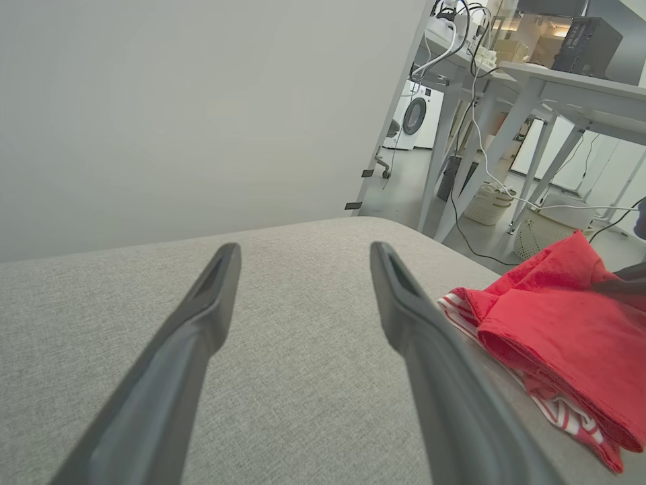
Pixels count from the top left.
The z-distance from the camera to the surface at (x=354, y=385) is 24.2 centimeters.
The z-distance from the camera to the surface at (x=233, y=429) is 18.5 centimeters.
The z-distance from the camera to the surface at (x=247, y=329) is 25.7 centimeters.
The z-distance from the camera to the surface at (x=182, y=334) is 6.9 centimeters.
The z-distance from the camera to the surface at (x=532, y=81) is 104.9 centimeters.
The z-distance from the camera to the surface at (x=543, y=145) is 203.7 centimeters.
Seen from the camera, the surface at (x=55, y=36) lies at a depth of 34.5 centimeters.
